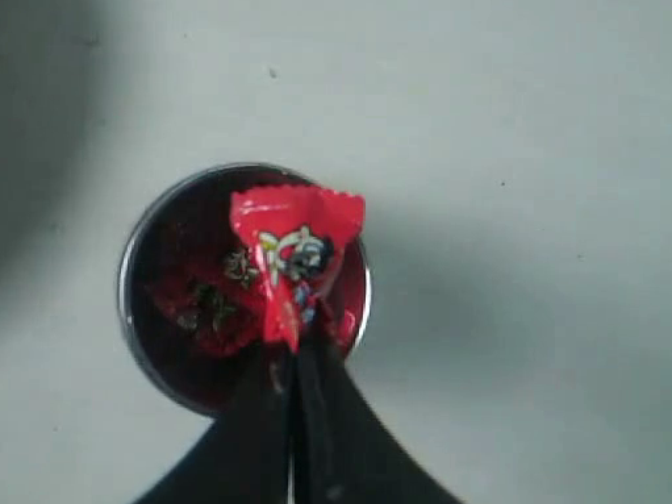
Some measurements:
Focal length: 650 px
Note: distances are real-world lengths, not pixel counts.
I'd like to know the distance between the spot at <650, 269> and the spot at <576, 395>. Use a full sentence.
The segment joining the spot at <650, 269> and the spot at <576, 395> has a length of 6.5cm.
If you measured straight from the spot at <61, 444> to the spot at <374, 83> with a ruler, what would you get? Use a full sentence.
A string stretched from the spot at <61, 444> to the spot at <374, 83> would measure 18.0cm.
what is distance of the spot at <576, 395> to the camera
Use a full sentence.
The spot at <576, 395> sits 28.5cm from the camera.
Give me the range from the camera to the spot at <650, 269>. Use a full sentence.
The spot at <650, 269> has a depth from the camera of 29.6cm.
what is distance of the spot at <568, 163> to the camera
Use a full sentence.
Measured from the camera, the spot at <568, 163> is 28.7cm away.
Is the spot at <460, 157> more distant from the camera than 40cm? (Y/N)
N
